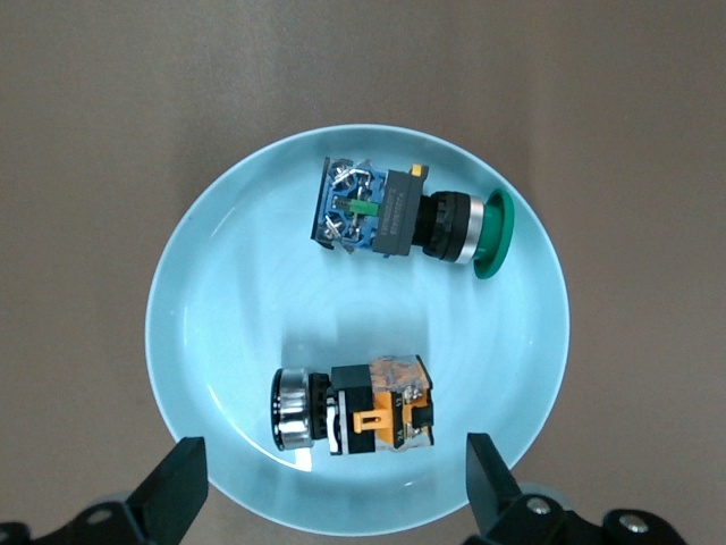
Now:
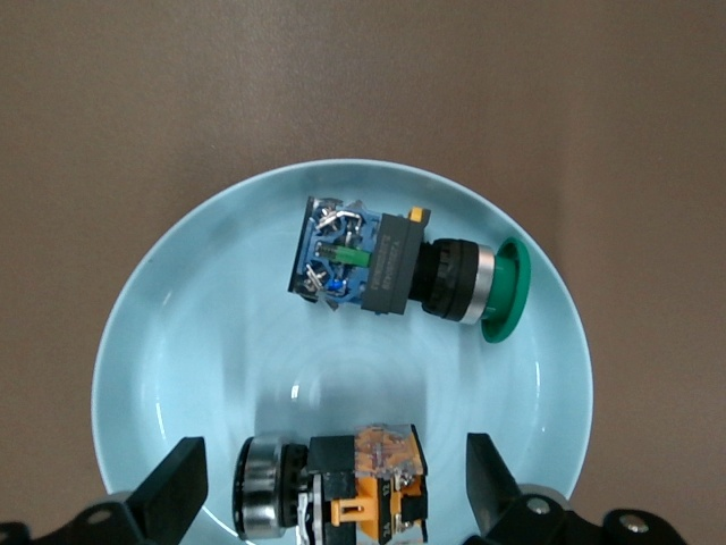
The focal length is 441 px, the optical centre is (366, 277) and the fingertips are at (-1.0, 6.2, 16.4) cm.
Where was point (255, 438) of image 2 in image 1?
[285, 369]
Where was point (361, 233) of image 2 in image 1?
[370, 187]
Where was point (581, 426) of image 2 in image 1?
[559, 353]
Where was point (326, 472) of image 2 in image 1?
[348, 389]
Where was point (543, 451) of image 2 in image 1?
[529, 375]
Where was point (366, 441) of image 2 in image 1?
[379, 368]
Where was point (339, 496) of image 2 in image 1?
[360, 409]
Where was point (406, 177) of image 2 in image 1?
[406, 139]
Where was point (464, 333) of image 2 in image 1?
[459, 271]
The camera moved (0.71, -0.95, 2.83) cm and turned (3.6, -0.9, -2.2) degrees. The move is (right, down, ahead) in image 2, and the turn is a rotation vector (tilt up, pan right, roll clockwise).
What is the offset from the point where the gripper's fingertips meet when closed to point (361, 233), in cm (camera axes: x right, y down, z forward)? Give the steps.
Same point in image 1: (370, 187)
Lens distortion: small
Corrected for the turn = (370, 187) rotated by (-3.6, 0.9, 2.2) degrees = (380, 216)
Parallax in x = 380 - 361 = 19 px
Pixels from centre = 380 - 366 = 14 px
Depth = (focal length * move right - pixels from centre * move ahead) / parallax = (441 * 0.71 - 14 * 2.83) / 19 = (313.11 - 39.62) / 19 = 273.49 / 19 = 14.4 cm
Right of the camera = (x - centre x) * depth / focal length = (361 - 366) * 14.4 / 441 = -0.2 cm
Down from the camera = (y - centre y) * depth / focal length = (233 - 277) * 14.4 / 441 = -1.4 cm
From the fingertips = (right, down, depth) - fingertips = (-0.2, -1.4, 14.4) - (-1.0, 6.2, 16.4) = (0.8, -7.6, -2.0) cm
Between the fingers? no
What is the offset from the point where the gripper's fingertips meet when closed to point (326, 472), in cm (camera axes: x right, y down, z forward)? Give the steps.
Same point in image 1: (348, 389)
Lens distortion: small
Corrected for the turn = (348, 389) rotated by (-3.6, 0.9, 2.2) degrees = (350, 418)
Parallax in y = 418 - 472 = -54 px
Pixels from centre = 418 - 277 = 141 px
Depth = (focal length * move down - pixels from centre * move ahead) / parallax = (441 * (-0.95) - 141 * 2.83) / (-54) = (-418.95 - 399.03) / (-54) = -817.98 / (-54) = 15.1 cm
Right of the camera = (x - centre x) * depth / focal length = (326 - 366) * 15.1 / 441 = -1.4 cm
Down from the camera = (y - centre y) * depth / focal length = (472 - 277) * 15.1 / 441 = 6.7 cm
From the fingertips = (right, down, depth) - fingertips = (-1.4, 6.7, 15.1) - (-1.0, 6.2, 16.4) = (-0.4, 0.5, -1.3) cm
Between the fingers? yes
